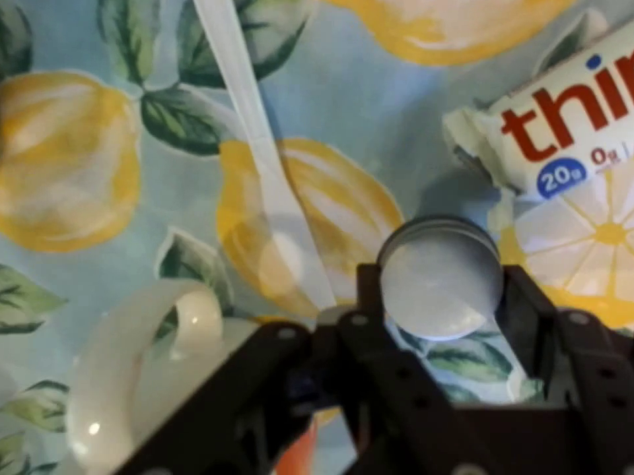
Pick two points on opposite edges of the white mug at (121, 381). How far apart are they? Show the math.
Actual span ≈ 6.6 cm
Endpoints: (66, 438), (212, 290)
Span in pixels = √((212 - 66)² + (438 - 290)²) = 208 px
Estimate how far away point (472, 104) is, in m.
0.165
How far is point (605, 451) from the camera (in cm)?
7.4
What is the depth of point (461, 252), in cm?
15.9
